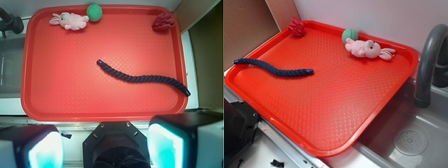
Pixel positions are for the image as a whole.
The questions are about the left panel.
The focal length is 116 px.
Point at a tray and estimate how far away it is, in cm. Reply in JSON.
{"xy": [70, 80], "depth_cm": 28.9}
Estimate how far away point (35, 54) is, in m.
0.292
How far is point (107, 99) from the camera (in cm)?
28.8
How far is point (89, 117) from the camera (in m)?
0.269
